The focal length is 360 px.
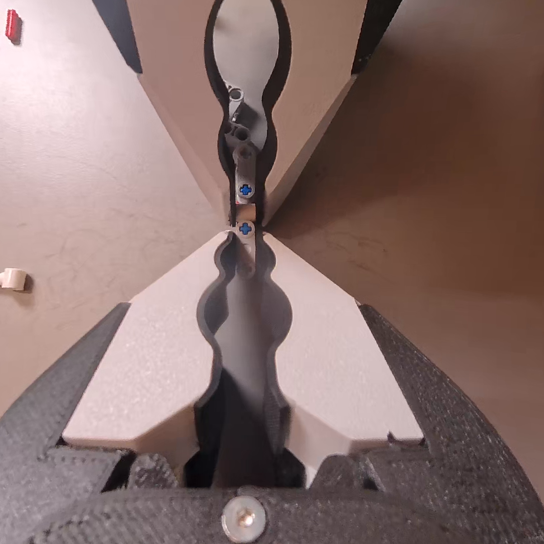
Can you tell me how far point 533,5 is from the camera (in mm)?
194

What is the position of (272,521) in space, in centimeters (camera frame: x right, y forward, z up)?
(0.0, 5.0, -3.4)

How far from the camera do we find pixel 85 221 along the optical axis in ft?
0.506

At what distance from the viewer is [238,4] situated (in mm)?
183

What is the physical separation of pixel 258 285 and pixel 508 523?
110 millimetres

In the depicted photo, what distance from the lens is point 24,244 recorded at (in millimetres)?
150

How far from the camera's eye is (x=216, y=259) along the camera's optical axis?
4.48 inches

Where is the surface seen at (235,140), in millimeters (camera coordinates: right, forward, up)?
(-18, 160, 58)

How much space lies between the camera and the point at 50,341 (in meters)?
0.143

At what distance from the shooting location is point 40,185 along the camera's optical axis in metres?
0.156

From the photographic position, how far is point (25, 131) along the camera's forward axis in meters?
0.161

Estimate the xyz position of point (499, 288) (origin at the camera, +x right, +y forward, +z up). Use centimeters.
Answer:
(9.4, 16.1, -0.7)

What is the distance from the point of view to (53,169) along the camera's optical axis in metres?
0.158
